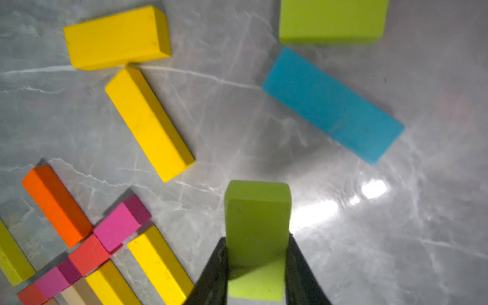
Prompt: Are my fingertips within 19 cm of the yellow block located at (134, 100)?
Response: yes

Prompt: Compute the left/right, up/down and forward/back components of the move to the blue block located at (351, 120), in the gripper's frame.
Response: right: 6.5 cm / up: 5.4 cm / forward: 4.5 cm

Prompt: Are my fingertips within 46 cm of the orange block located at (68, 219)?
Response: yes

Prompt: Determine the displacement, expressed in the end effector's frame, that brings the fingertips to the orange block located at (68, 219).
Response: left: 20.3 cm / down: 6.3 cm / forward: 7.3 cm

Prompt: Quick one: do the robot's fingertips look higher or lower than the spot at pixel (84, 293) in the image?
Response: higher

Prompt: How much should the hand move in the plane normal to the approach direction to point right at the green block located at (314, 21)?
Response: right: 3.9 cm / up: 10.6 cm

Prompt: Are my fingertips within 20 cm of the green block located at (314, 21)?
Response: yes

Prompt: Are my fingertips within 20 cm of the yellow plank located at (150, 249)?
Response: yes

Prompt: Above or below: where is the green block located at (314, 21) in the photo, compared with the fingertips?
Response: above

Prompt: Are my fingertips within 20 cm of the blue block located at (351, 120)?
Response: yes

